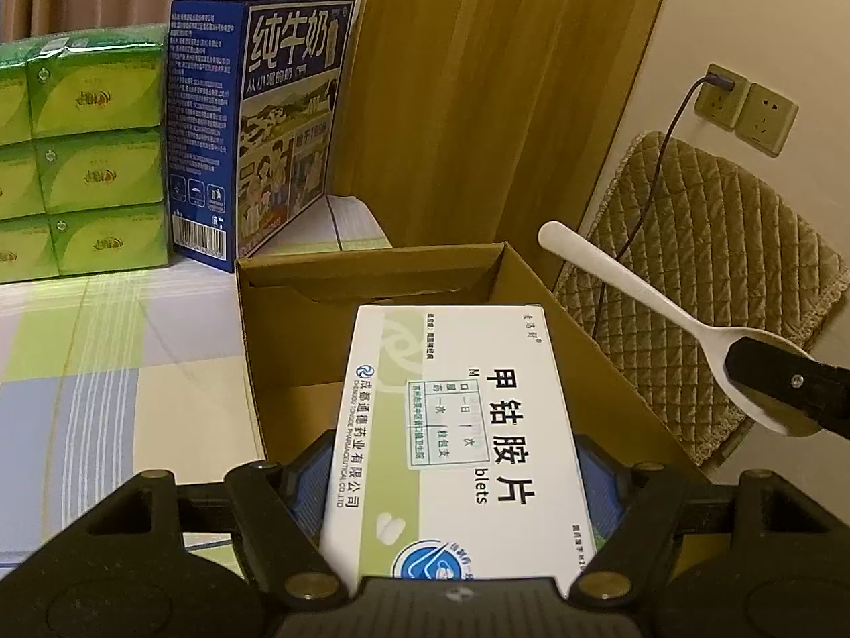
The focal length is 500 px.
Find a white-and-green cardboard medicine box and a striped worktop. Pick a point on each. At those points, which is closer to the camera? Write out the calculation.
White-and-green cardboard medicine box: at (462, 431), depth ≈ 13.3 cm
Striped worktop: at (67, 378), depth ≈ 33.1 cm
Comparison: 13.3 < 33.1
Closer: white-and-green cardboard medicine box
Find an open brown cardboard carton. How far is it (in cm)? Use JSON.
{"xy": [281, 364], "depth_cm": 37.3}
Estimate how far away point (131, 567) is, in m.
0.054
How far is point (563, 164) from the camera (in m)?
0.835
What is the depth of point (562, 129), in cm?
78.5
